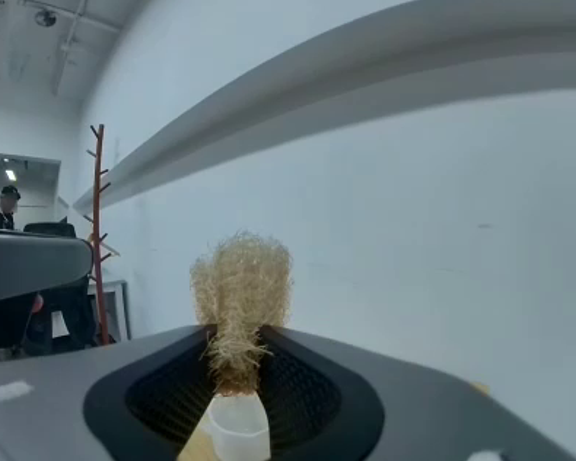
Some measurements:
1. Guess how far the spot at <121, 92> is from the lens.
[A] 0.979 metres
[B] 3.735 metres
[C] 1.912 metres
A
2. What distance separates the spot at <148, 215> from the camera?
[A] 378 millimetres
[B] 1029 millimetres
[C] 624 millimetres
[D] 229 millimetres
B
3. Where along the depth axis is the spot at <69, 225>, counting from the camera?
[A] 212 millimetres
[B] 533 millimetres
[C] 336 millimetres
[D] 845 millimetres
D
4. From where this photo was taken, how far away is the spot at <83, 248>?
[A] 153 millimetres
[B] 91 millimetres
B
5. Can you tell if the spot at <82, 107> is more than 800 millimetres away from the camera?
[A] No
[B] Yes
B
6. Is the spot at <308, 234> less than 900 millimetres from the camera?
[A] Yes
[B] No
A
